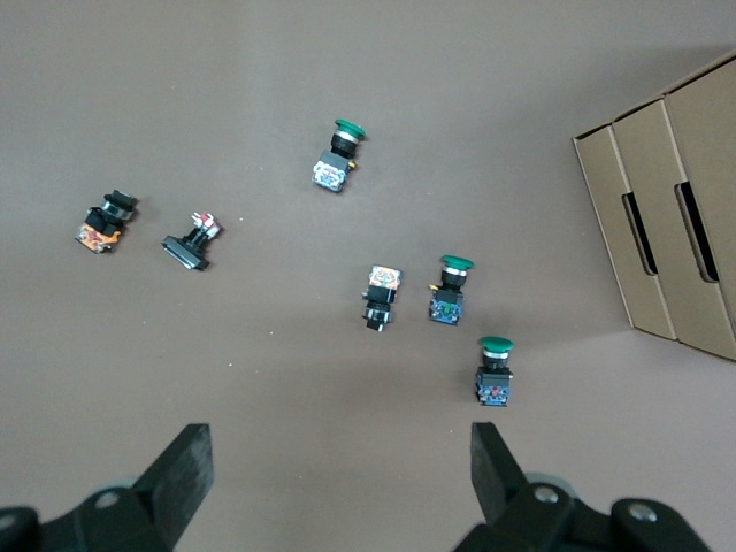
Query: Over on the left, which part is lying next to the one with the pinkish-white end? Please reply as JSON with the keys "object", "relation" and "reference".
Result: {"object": "black part with an orange end", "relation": "next to", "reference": "dark part with a pinkish-white end"}
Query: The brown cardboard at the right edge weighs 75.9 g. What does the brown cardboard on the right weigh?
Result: 75.9 g
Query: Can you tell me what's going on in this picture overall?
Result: Six small parts that look like push-button switches are scattered on a plain grey surface. Brown cardboard boxes with dark slots stand at the right, and two black gripper fingers reach in from the bottom edge.
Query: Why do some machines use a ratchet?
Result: A ratchet lets a part turn or move in one direction while stopping it from slipping back.
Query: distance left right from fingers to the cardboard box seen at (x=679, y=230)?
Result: 0.287 m right
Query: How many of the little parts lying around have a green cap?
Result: Three of the parts have a green cap.
